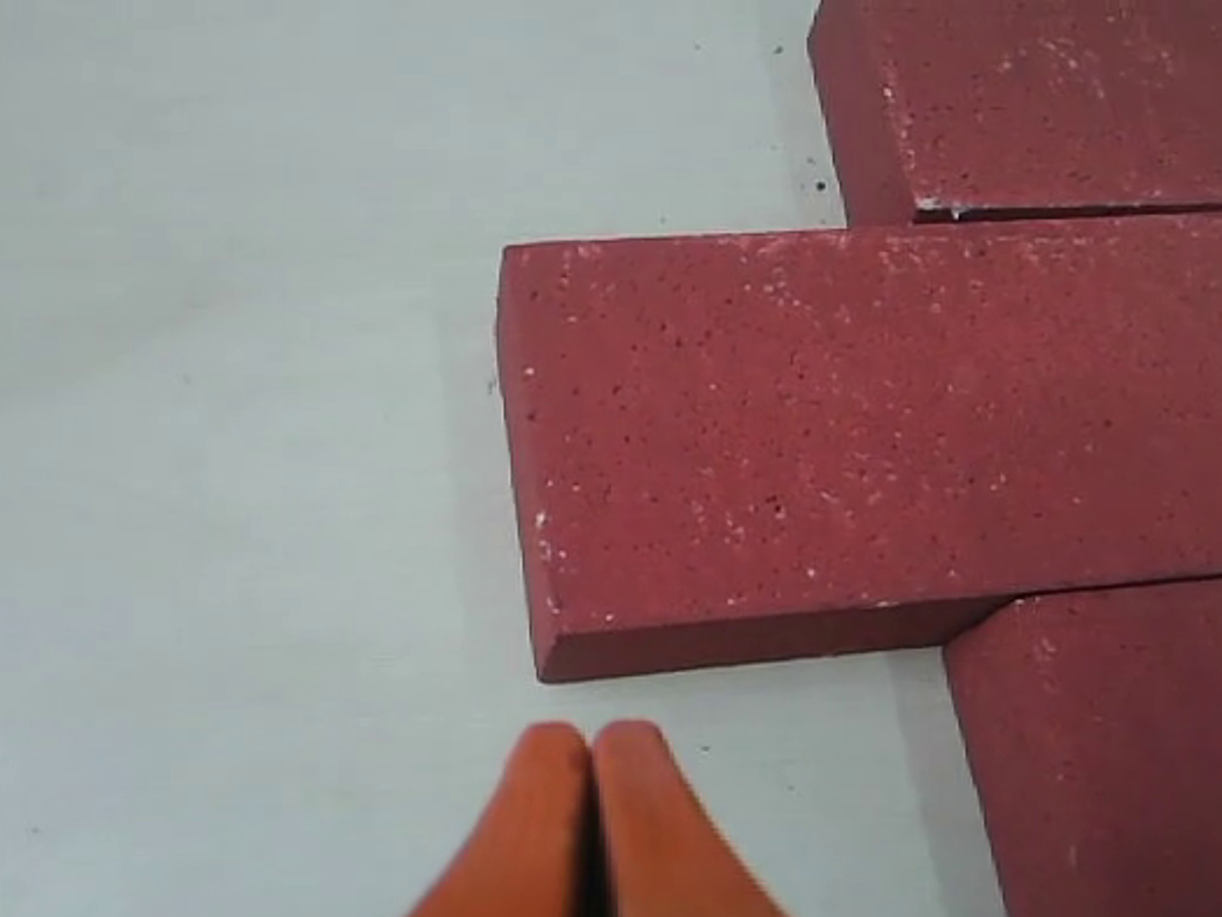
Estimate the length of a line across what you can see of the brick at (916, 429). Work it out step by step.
Physical size ~ 12.6 cm
Edge pixels: (897, 230), (938, 643)
Size in pixels = sqrt((938 - 897)**2 + (643 - 230)**2) = 415 px
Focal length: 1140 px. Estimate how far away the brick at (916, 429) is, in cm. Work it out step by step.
Depth = focal length * physical size / size in pixels = 1140 * 12.6 / 415 = 34.6 cm
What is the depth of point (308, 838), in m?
0.308
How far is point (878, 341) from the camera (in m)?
0.337
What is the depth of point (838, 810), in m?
0.329
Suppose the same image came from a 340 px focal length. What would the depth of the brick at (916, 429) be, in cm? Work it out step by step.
Depth = focal length * physical size / size in pixels = 340 * 12.6 / 415 = 10.3 cm
